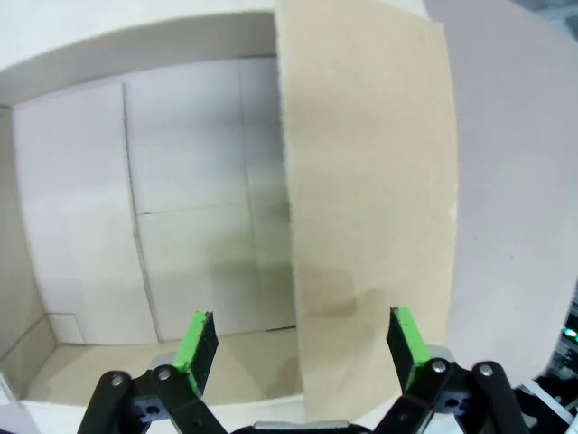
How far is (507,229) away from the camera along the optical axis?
0.328 m

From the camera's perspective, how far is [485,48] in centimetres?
27.3

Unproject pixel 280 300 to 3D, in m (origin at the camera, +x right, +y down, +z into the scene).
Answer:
(-0.009, 0.070, 0.294)

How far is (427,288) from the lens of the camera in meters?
0.185

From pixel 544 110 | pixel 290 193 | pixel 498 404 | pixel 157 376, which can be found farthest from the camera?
pixel 544 110

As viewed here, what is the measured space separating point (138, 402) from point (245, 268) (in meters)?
0.191

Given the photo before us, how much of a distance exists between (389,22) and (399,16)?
10 millimetres

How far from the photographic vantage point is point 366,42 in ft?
0.438

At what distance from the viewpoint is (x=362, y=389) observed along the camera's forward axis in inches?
6.82

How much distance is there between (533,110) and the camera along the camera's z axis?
0.300 meters

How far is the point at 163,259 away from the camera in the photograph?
267 millimetres

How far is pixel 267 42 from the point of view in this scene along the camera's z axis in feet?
0.696

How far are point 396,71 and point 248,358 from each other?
24.0cm

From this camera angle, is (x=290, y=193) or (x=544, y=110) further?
(x=544, y=110)

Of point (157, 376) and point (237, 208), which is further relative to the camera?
point (237, 208)

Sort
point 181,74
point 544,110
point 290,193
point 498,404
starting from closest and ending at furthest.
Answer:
point 498,404 → point 290,193 → point 181,74 → point 544,110

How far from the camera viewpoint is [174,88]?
238mm

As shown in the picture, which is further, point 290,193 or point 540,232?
point 540,232

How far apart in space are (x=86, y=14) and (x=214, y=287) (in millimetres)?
237

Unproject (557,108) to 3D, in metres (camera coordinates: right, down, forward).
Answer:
(0.355, -0.155, 0.307)

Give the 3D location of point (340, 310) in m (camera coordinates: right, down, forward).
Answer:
(0.024, 0.041, 0.152)

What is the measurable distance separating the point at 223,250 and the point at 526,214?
35.5 centimetres

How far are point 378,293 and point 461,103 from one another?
23.6 cm
